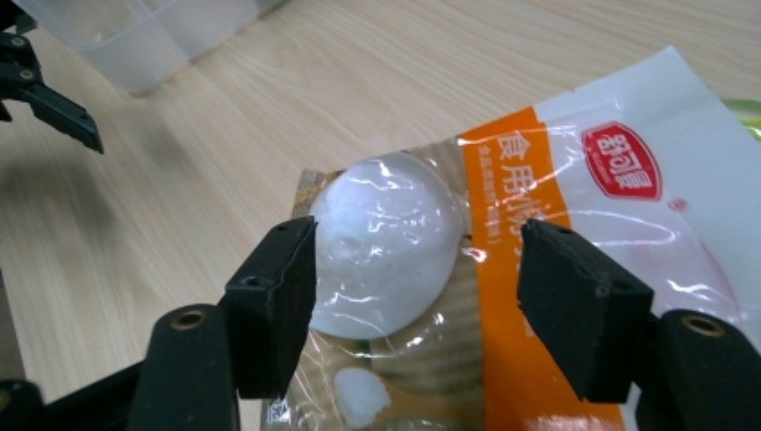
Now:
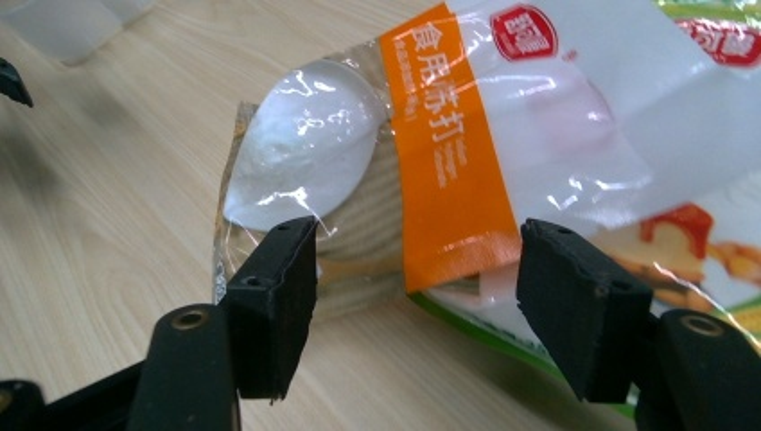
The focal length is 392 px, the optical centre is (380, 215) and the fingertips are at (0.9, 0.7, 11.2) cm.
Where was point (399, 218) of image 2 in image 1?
[478, 358]
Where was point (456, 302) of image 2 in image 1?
out of view
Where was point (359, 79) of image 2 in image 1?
[438, 181]
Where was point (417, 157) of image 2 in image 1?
[499, 286]
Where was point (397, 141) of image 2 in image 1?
[477, 263]
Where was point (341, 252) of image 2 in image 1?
[411, 380]
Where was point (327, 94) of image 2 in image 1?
[403, 191]
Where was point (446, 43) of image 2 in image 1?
[533, 156]
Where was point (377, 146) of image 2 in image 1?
[456, 265]
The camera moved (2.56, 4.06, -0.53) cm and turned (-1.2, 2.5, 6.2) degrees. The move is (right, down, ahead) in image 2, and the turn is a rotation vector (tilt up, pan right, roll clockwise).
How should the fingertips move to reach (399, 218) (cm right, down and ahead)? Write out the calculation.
Match in image 1: (478, 358)
Lens distortion: small
Without the rotation = (478, 358) rotated by (1.2, -2.5, -6.2) degrees = (474, 337)
Shift in y = 337 - 218 = 119 px
Pixels from centre = 337 - 215 = 122 px
Depth = (focal length * move down - pixels from centre * move ahead) / shift = (392 * 4.06 - 122 * (-0.53)) / 119 = (1591.52 - (-64.66)) / 119 = 1656.18 / 119 = 13.9 cm
Right of the camera = (x - centre x) * depth / focal length = (399 - 380) * 13.9 / 392 = 0.7 cm
Down from the camera = (y - centre y) * depth / focal length = (218 - 215) * 13.9 / 392 = 0.1 cm
Offset = (right, down, depth) - fingertips = (0.7, 0.1, 13.9) - (0.9, 0.7, 11.2) = (-0.2, -0.6, 2.7) cm
Between the fingers? no
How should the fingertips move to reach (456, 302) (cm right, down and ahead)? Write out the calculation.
Match in image 1: out of view, so can't triangulate
Estimated depth ≈ 13.1 cm
Right of the camera = (x - centre x) * depth / focal length = (456 - 380) * 13.1 / 392 = 2.5 cm
Down from the camera = (y - centre y) * depth / focal length = (302 - 215) * 13.1 / 392 = 2.9 cm
Offset = (right, down, depth) - fingertips = (2.5, 2.9, 13.1) - (0.9, 0.7, 11.2) = (1.6, 2.2, 1.9) cm
Between the fingers? no
